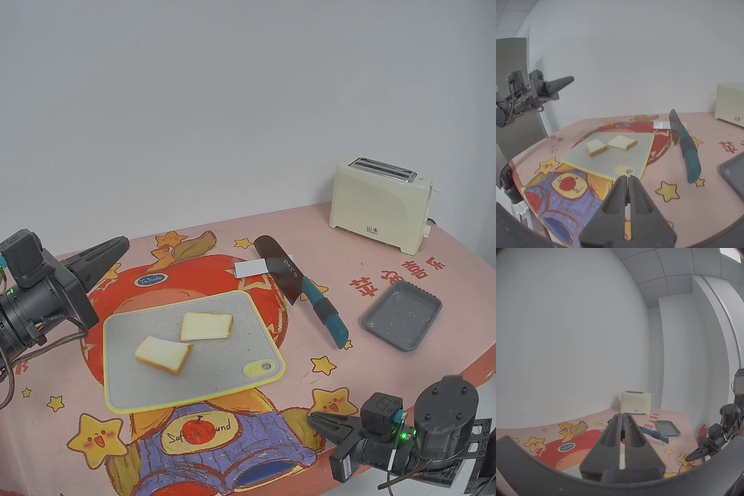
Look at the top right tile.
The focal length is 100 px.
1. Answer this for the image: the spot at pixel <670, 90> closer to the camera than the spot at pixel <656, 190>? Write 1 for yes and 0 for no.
0
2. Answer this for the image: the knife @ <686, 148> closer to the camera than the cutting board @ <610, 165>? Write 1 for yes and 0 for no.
1
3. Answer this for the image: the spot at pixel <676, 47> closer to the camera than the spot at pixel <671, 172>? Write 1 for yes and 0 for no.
0
